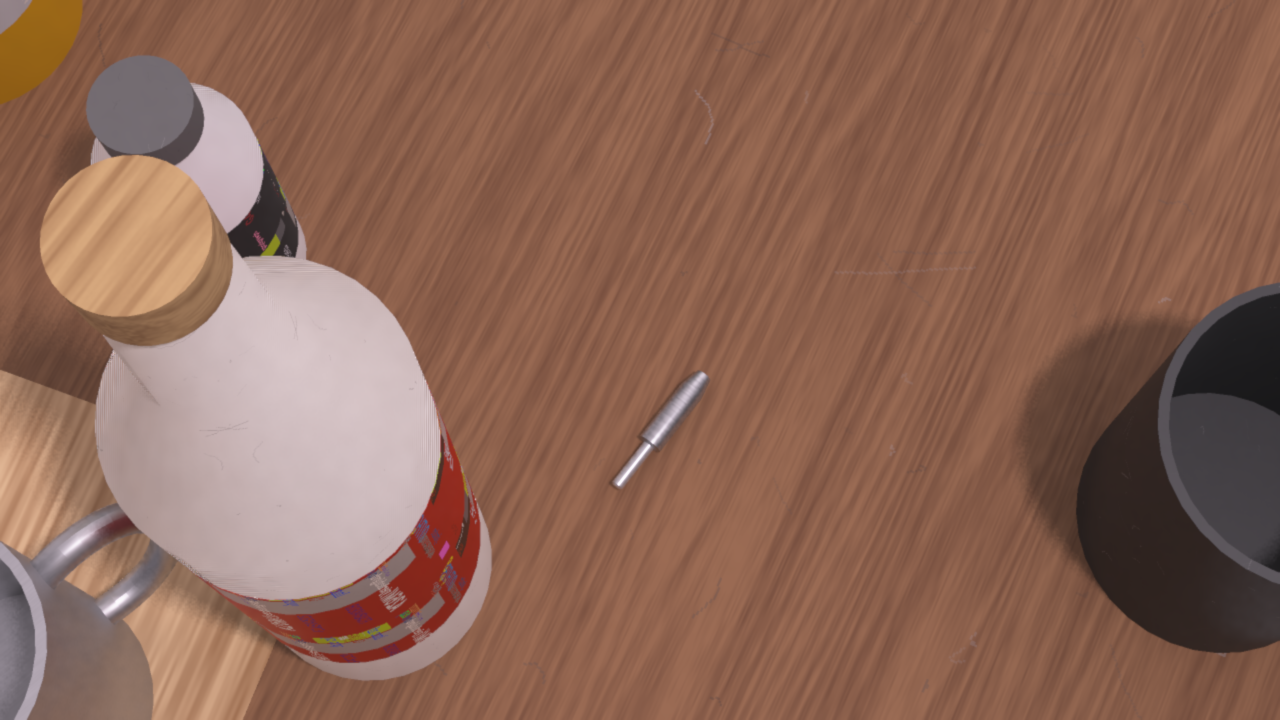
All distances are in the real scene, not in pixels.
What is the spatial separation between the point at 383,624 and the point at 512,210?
18.2 cm

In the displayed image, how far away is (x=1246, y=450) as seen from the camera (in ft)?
2.053

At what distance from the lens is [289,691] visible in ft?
2.004

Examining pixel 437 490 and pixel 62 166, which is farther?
pixel 62 166

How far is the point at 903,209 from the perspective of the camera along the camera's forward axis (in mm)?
656

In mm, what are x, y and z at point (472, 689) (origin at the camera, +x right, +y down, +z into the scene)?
(-53, 105, 610)

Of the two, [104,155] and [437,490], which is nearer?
[437,490]

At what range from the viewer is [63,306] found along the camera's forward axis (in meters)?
0.649

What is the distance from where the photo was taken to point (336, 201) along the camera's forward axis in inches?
25.95

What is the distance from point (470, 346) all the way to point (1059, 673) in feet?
0.719

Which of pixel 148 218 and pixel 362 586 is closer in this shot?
pixel 148 218

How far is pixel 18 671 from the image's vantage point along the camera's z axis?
60.9 centimetres

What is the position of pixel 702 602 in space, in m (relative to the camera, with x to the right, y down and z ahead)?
(0.020, 0.078, 0.617)

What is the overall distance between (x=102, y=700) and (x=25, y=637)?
0.071 meters

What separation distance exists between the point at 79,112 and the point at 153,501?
28.8 cm

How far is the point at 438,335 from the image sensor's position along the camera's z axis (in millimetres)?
645

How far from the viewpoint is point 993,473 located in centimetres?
62.9
